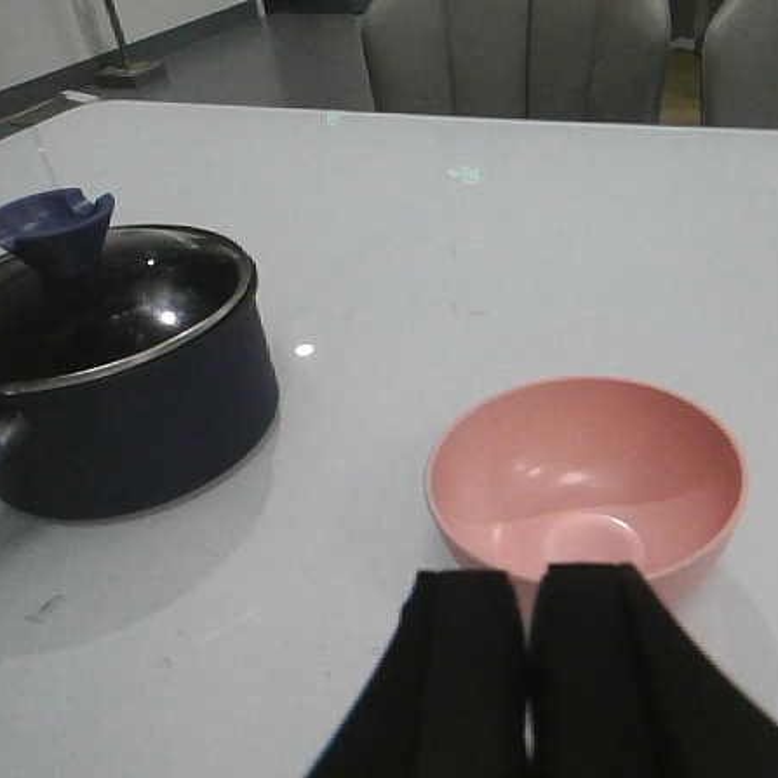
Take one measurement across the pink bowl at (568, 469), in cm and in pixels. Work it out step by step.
Actual size ≈ 13.0 cm
Edge pixels: (427, 494), (745, 486)
Size in the image = √((745 − 427)² + (494 − 486)²) = 318 px
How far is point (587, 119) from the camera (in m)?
1.314
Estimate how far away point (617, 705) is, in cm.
8.2
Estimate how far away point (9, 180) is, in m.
0.870
